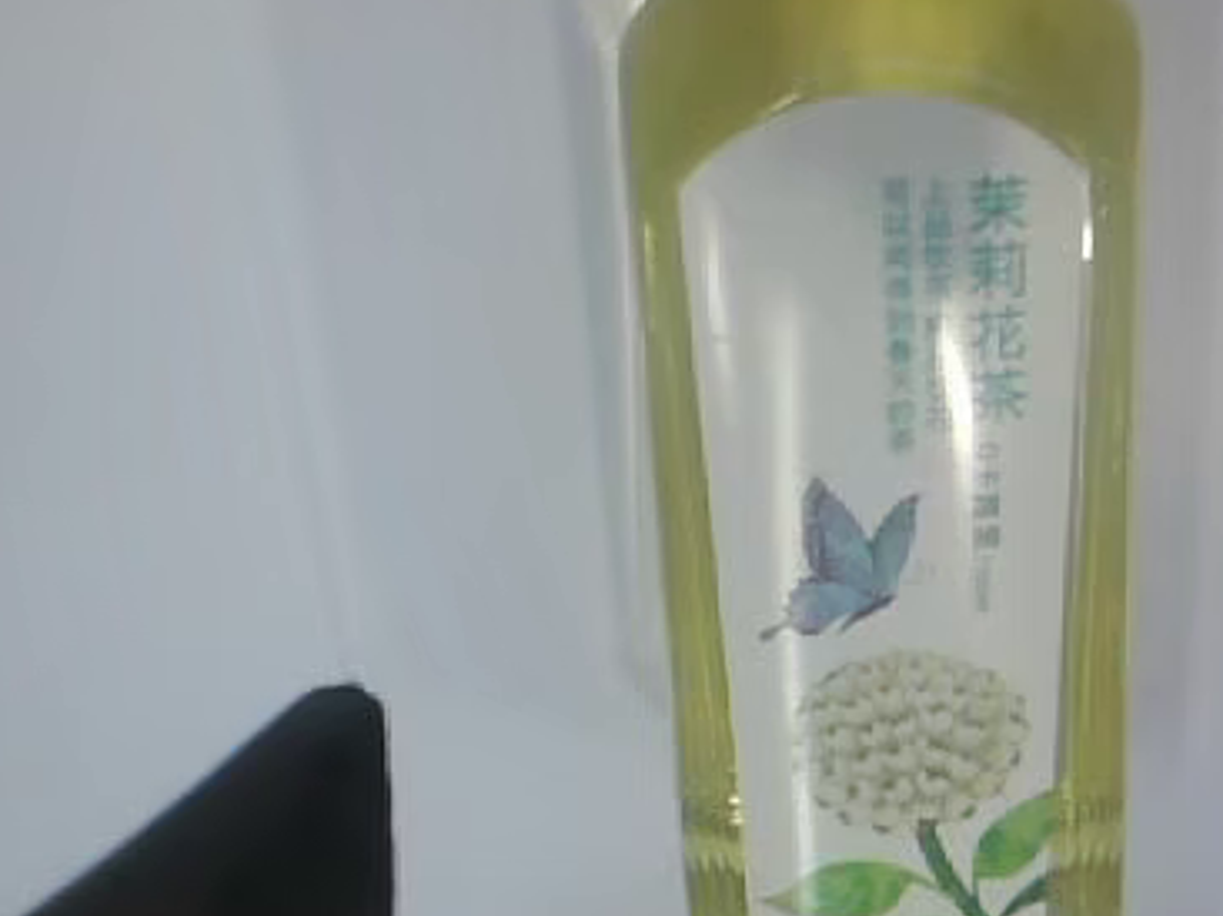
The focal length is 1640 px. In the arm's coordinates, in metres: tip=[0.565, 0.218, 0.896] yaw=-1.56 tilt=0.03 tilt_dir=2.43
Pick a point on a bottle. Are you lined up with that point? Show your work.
Bottle: at (877, 58)
Where the gripper would land: (827, 434)
Gap right in the picture ~ 0.004 m
Gap up in the picture ~ 0.040 m
Picture right, in the arm's axes = (cos(yaw), sin(yaw)) = (cos(-1.56), sin(-1.56)) = (0.011, -1.000)
Picture up, in the arm's axes = (-sin(yaw), cos(yaw)) = (1.000, 0.011)
Move = gap right * picture right + gap up * picture up = 0.004 * (0.011, -1.000) + 0.040 * (1.000, 0.011) = (0.040, -0.004) m
Goal = tip + move = (0.565, 0.218) + (0.040, -0.004) = (0.605, 0.214) m
Distance to move = sqrt(0.040**2 + (-0.004)**2) = 0.040 m
Lined up (within 0.02 m)? 0.040 >= 0.02, so no
